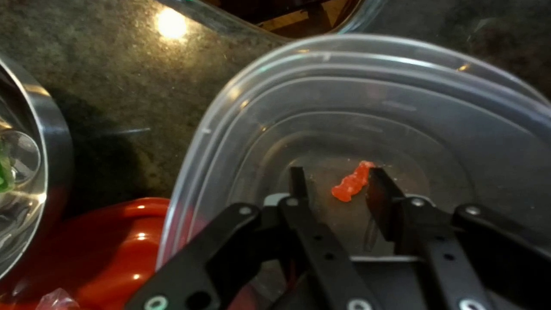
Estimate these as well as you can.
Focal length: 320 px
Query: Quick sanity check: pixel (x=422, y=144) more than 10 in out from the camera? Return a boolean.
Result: false
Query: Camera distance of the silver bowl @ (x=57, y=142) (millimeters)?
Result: roughly 137 mm
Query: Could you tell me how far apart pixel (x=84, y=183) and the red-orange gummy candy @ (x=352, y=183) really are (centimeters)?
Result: roughly 16.0 cm
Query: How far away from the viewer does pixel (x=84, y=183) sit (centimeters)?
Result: roughly 18.9 cm
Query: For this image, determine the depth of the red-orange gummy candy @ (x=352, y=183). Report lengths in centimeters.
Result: roughly 18.6 cm
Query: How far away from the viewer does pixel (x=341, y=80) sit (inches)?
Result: roughly 4.4 in
